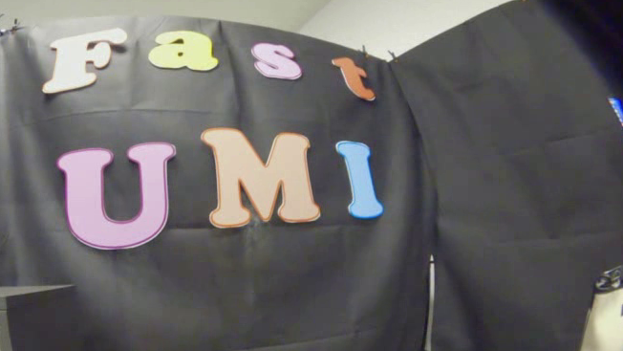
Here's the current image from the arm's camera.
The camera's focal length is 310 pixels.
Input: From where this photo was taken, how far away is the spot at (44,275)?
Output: 0.426 m
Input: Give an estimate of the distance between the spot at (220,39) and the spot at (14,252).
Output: 0.976 m
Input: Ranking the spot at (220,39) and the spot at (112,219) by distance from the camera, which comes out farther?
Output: the spot at (220,39)
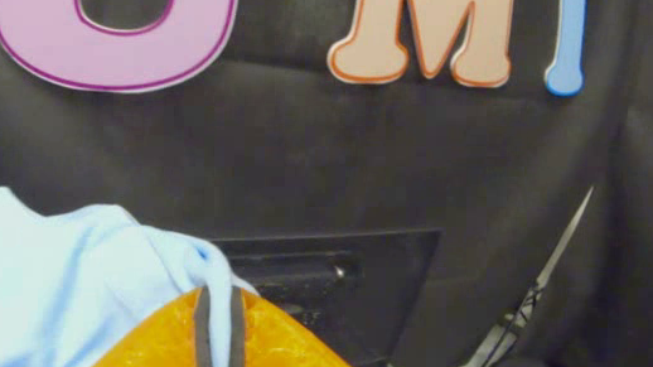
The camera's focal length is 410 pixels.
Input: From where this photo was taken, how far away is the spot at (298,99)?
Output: 0.491 m
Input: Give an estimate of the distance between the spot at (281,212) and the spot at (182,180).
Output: 0.149 m
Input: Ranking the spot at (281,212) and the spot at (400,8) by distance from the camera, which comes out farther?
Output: the spot at (281,212)
